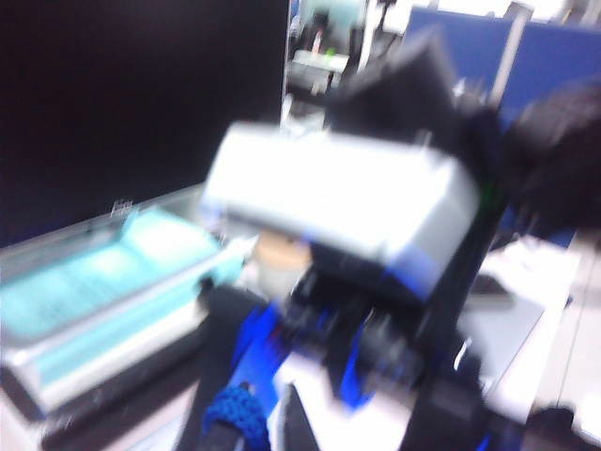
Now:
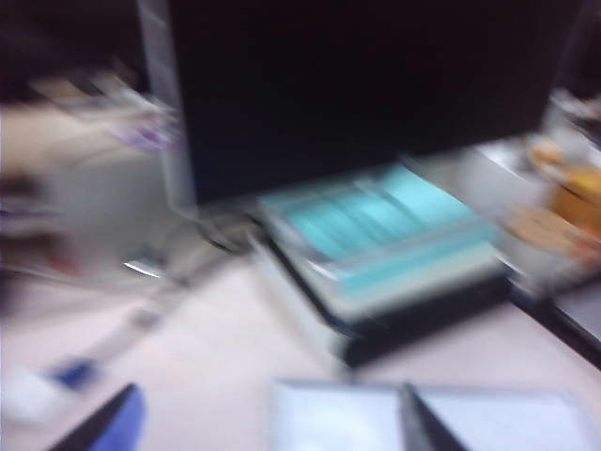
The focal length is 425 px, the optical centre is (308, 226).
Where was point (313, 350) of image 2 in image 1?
out of view
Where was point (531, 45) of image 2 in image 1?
[228, 77]
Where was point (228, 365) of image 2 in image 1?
out of view
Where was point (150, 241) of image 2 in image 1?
out of view
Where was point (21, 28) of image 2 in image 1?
out of view
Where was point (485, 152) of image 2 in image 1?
hidden
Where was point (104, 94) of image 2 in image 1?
out of view
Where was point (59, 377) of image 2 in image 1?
out of view
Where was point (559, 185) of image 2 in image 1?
hidden
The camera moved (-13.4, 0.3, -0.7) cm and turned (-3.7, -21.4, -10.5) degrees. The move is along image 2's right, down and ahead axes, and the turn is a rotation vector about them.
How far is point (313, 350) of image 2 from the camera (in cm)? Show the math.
Same point in image 1: out of view, so can't triangulate
Depth ≈ 49.0 cm
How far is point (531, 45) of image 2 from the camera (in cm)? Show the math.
Same point in image 1: (228, 77)
Lens distortion: small
Without the rotation = (228, 77) rotated by (3.7, 21.4, 10.5) degrees = (420, 46)
Disparity in x = 420 − 531 = -111 px
Pixels from centre = 420 − 308 = 112 px
Depth = (focal length × move right − pixels from centre × move ahead) / disparity = (425 × (-13.4) − 112 × (-0.7)) / (-111) = (-5695 − (-78.4)) / (-111) = -5616.6 / (-111) = 50.6 cm
